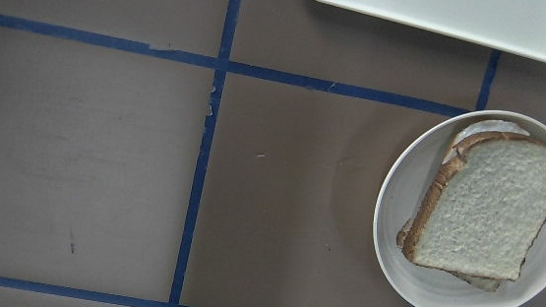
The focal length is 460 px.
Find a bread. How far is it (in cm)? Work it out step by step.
Pixel: (485, 209)
Edge pixels: (449, 270), (528, 137)
Span in the image = √((528 − 449)² + (270 − 137)²) = 155 px
Real span ≈ 13.4 cm
Depth = focal length × real span / span in the image = 460 × 13.4 / 155 = 39.8 cm
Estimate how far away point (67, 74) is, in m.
0.39
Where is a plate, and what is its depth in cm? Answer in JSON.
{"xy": [430, 289], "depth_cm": 44.1}
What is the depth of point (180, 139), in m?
0.41
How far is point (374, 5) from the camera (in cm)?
39.3
